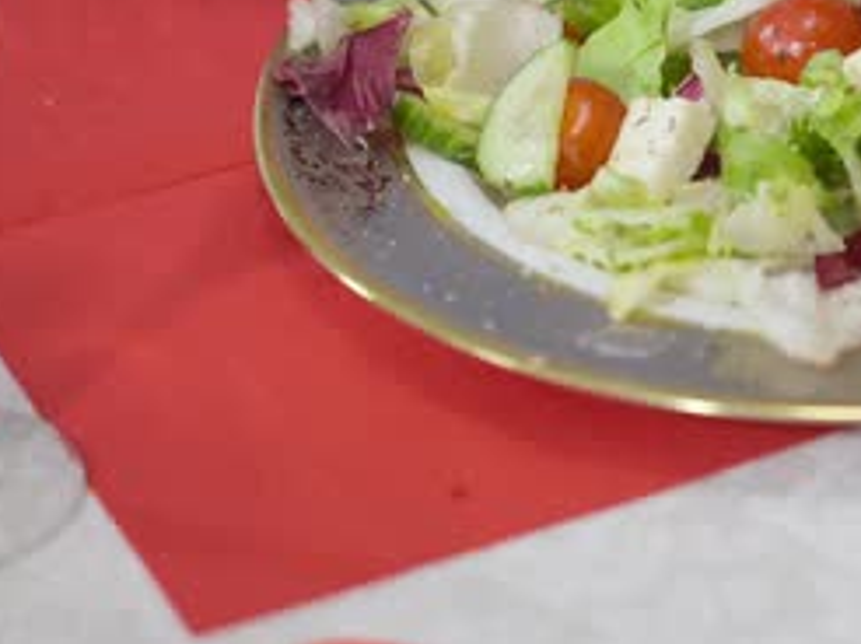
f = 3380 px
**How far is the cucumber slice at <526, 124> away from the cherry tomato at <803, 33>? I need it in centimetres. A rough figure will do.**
6 centimetres

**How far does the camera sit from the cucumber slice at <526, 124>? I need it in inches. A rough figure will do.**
29 inches

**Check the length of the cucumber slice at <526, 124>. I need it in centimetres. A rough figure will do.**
3 centimetres

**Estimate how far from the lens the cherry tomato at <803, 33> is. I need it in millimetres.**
753 millimetres

